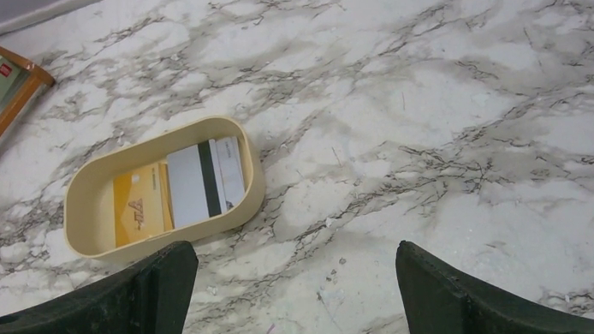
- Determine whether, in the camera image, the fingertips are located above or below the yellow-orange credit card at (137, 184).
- below
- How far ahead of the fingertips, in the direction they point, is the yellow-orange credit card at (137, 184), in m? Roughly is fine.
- 0.18 m
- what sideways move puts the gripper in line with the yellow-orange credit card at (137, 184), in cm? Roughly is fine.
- 17 cm left
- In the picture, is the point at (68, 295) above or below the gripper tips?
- below
